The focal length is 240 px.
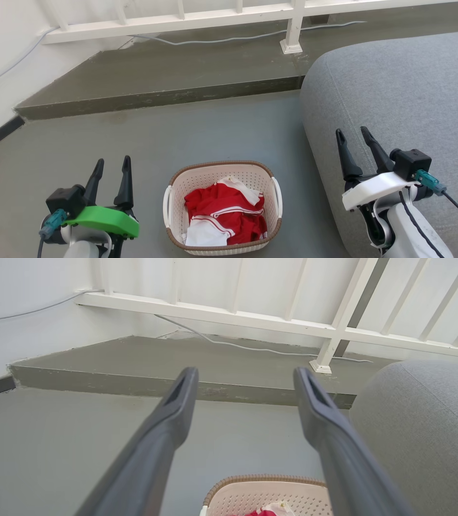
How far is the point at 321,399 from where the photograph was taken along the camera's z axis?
87mm

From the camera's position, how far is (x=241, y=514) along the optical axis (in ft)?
1.57

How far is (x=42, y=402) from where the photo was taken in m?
0.66

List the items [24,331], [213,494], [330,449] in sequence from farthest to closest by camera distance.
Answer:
[24,331], [213,494], [330,449]

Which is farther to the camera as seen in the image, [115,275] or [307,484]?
[115,275]

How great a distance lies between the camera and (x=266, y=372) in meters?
0.84

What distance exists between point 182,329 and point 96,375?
384 mm

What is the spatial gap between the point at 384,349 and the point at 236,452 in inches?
35.95

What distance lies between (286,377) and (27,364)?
77.7cm

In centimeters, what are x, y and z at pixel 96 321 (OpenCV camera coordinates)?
(-42.0, -20.8, 75.0)

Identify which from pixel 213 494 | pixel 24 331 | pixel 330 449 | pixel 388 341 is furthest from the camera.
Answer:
pixel 388 341

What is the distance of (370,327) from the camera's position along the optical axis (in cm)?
102.5

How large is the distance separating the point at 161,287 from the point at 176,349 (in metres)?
0.24

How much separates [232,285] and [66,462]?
0.78 metres

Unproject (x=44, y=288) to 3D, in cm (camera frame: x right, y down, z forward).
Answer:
(-47.1, -25.1, 58.3)

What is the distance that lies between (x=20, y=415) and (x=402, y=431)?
2.968 ft

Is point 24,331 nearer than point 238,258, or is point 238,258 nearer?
point 24,331

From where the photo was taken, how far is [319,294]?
3.196 ft

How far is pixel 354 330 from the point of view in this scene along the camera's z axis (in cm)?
82.8

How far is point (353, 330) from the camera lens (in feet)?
2.71

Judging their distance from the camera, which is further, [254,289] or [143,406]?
[254,289]

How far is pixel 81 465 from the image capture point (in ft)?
1.81

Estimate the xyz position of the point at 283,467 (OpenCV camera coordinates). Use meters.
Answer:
(0.142, 0.207, 0.640)
